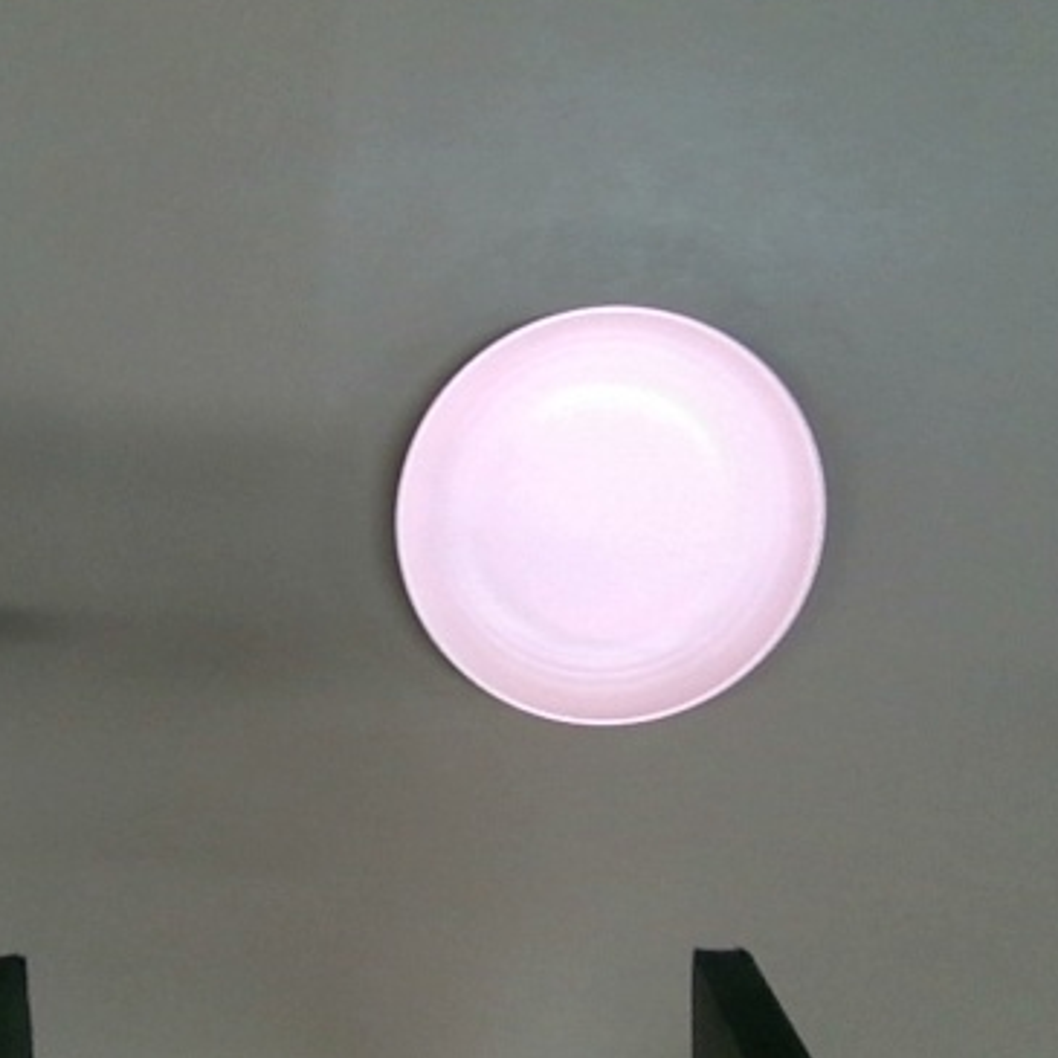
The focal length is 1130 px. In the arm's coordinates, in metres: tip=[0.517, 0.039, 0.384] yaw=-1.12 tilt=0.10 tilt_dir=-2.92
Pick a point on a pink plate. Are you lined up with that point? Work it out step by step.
Pink plate: pixel (613, 479)
Spot straight below the gripper: (422, 524)
Offset right in the picture ≈ 0.090 m
Offset up in the picture ≈ 0.019 m
Picture right, in the arm's axes = (cos(yaw), sin(yaw)) = (cos(-1.12), sin(-1.12)) = (0.436, -0.900)
Picture up, in the arm's axes = (-sin(yaw), cos(yaw)) = (0.900, 0.436)
Move = offset right · picture right + offset up · picture up = 0.090 · (0.436, -0.900) + 0.019 · (0.900, 0.436) = (0.056, -0.073) m
New position = tip + move = (0.517, 0.039) + (0.056, -0.073) = (0.573, -0.034) m
Length of the move = √(0.056² + (-0.073)²) = 0.092 m
Lined up (within 0.02 m)? 0.092 ≥ 0.02, so no
